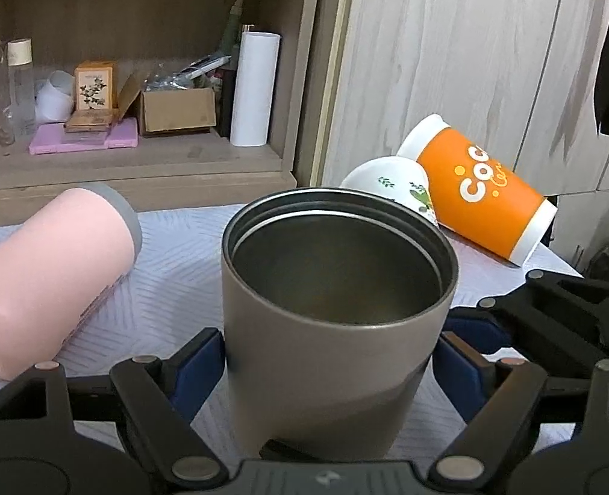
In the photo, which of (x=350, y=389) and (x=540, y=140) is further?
(x=540, y=140)

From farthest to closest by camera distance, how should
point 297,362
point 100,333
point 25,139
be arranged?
point 25,139 > point 100,333 > point 297,362

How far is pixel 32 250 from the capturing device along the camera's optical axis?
186 millimetres

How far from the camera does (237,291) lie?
11.8 centimetres

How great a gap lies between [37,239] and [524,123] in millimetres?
746

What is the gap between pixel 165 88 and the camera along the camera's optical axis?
2.171 ft

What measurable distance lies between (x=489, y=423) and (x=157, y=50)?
0.83 metres

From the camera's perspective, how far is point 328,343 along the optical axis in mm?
107

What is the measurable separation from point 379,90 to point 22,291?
0.52 m

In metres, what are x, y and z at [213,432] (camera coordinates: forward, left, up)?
(0.187, 0.041, -0.083)

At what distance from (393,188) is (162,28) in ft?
2.10

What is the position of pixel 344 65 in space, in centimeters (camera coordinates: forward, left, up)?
(53.9, -4.9, 23.1)

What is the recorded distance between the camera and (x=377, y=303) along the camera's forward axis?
6.44 inches

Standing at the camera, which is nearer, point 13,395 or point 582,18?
point 13,395

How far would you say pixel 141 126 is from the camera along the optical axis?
66.7cm

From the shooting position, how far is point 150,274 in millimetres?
272

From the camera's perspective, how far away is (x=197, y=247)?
0.30 m

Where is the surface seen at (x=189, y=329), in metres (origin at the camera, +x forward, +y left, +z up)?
(0.240, 0.063, -0.045)

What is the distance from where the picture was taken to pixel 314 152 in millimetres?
613

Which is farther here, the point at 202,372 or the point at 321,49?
the point at 321,49

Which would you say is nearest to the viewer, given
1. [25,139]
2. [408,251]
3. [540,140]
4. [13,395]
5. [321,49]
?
[13,395]

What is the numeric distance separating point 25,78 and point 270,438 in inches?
27.01

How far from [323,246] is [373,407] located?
6.4 cm
